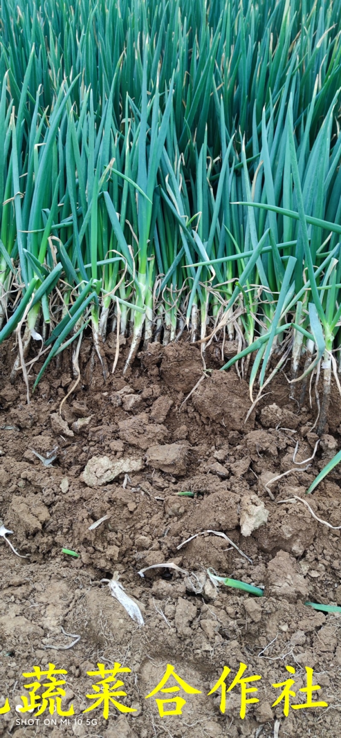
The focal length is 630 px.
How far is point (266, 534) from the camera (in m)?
0.881
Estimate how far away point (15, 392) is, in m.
1.076
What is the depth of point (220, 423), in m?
1.013
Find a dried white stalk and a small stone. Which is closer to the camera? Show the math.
Dried white stalk: at (125, 599), depth: about 80.4 cm
Small stone: at (108, 469), depth: about 94.8 cm
Compare the depths: 80.4 < 94.8
Answer: dried white stalk
